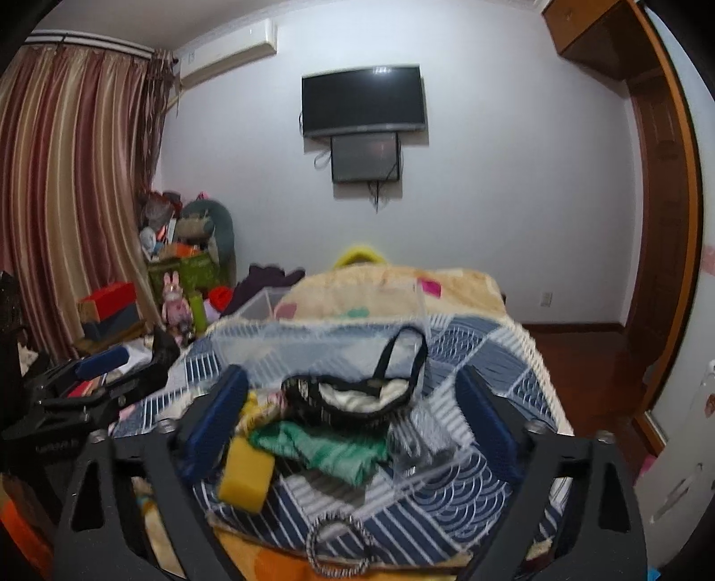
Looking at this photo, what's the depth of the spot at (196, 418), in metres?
0.072

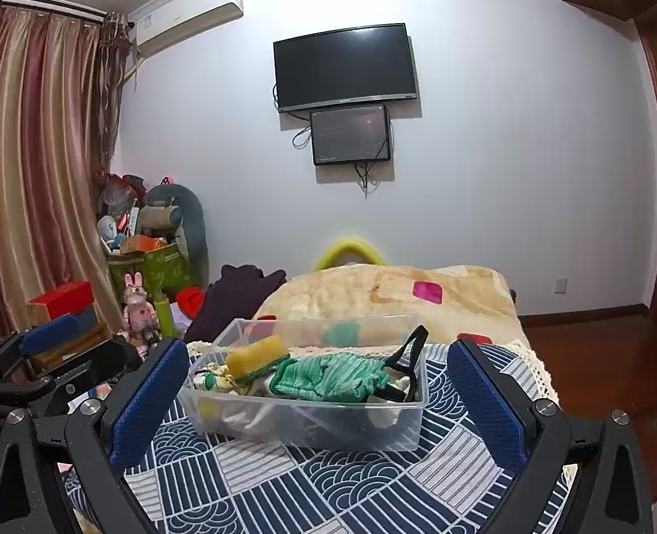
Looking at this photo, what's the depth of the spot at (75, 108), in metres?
1.291

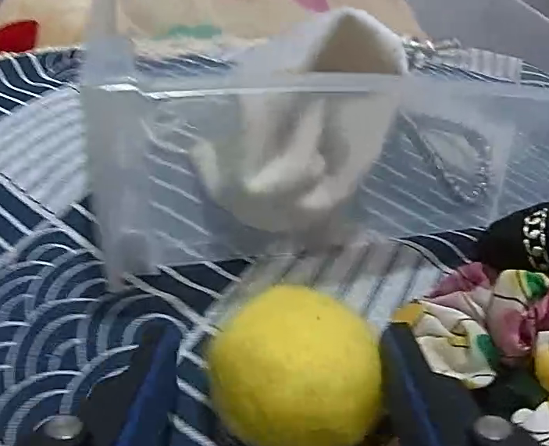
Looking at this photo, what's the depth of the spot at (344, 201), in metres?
0.163

